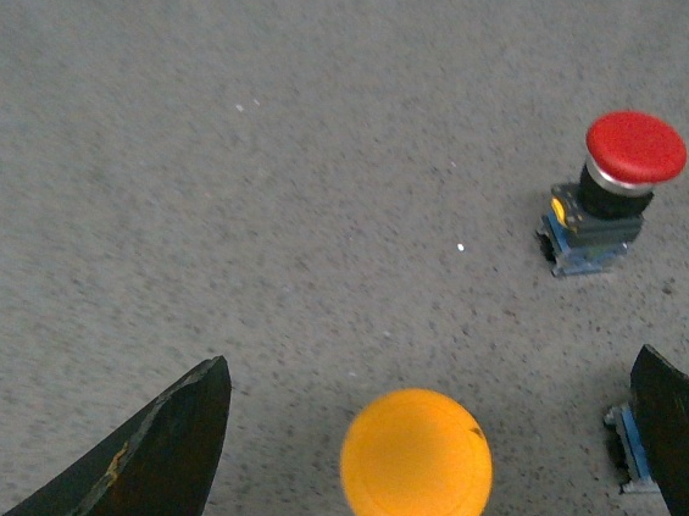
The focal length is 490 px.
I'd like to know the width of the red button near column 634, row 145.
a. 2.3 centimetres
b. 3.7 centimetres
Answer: b
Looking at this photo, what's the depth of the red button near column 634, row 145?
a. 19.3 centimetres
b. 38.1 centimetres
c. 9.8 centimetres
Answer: a
